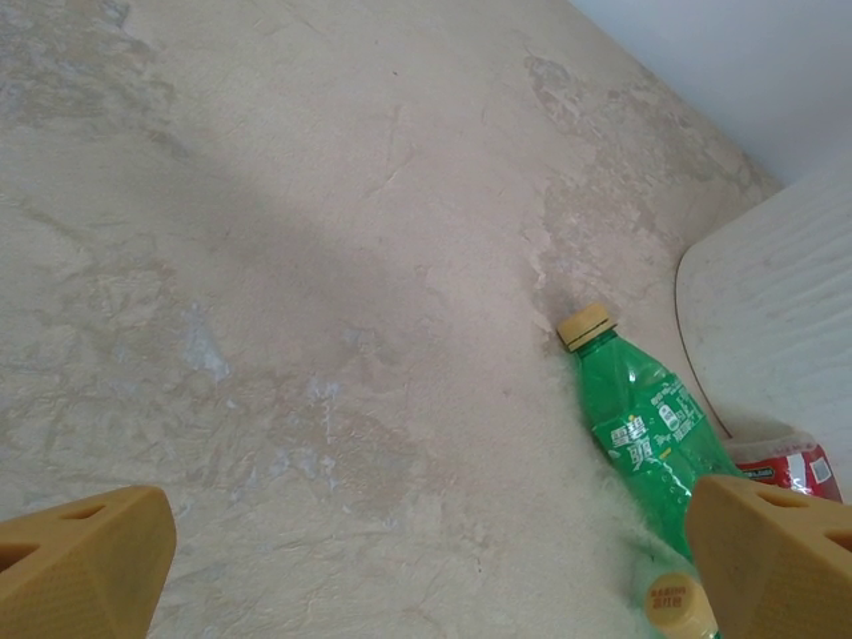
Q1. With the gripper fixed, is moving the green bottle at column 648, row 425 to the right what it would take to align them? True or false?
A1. false

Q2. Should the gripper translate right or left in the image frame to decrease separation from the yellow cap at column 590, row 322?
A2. right

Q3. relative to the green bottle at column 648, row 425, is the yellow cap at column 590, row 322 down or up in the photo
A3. up

